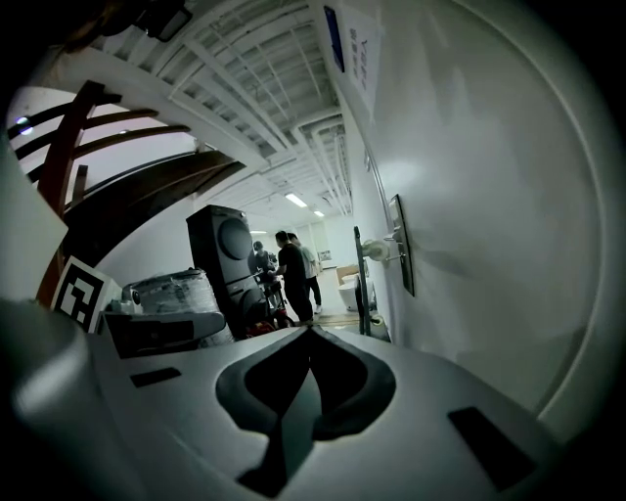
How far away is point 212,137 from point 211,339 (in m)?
1.769

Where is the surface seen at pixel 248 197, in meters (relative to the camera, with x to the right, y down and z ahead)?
(-1.395, -1.279, 3.065)

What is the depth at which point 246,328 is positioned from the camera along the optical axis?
1179mm

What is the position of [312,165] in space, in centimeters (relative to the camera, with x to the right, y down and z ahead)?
(2.8, -165.5, 253.4)

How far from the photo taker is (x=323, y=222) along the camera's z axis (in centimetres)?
587.5

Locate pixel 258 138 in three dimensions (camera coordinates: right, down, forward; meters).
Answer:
(-0.675, -1.494, 1.568)

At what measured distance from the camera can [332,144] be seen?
1.701 meters

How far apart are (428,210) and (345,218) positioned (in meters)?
5.631

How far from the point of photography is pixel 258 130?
3.886ft

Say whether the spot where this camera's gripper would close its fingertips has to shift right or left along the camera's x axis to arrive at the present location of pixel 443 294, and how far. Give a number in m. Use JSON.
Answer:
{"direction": "right", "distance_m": 0.281}

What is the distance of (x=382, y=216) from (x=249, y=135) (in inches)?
72.65

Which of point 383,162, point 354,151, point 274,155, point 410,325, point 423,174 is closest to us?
point 423,174

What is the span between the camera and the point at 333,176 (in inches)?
97.61

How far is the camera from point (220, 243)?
1.345m

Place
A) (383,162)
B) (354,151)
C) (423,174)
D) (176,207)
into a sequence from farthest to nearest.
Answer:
(176,207) → (354,151) → (383,162) → (423,174)

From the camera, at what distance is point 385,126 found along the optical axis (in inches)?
12.06

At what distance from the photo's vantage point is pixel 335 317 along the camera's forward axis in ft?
7.491

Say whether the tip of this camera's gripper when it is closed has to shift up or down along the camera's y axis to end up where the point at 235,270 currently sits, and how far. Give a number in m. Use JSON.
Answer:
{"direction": "down", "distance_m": 0.122}

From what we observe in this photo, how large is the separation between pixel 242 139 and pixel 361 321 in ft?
6.986

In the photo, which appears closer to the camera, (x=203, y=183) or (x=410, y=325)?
(x=410, y=325)

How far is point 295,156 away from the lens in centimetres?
173.9

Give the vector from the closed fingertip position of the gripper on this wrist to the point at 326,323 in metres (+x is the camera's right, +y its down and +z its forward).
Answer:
(0.234, 0.984, 1.979)

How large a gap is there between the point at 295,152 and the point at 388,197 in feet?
5.455

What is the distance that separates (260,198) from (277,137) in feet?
6.755

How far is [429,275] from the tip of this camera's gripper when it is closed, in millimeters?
348

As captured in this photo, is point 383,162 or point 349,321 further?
point 349,321

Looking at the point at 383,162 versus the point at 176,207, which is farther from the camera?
the point at 176,207
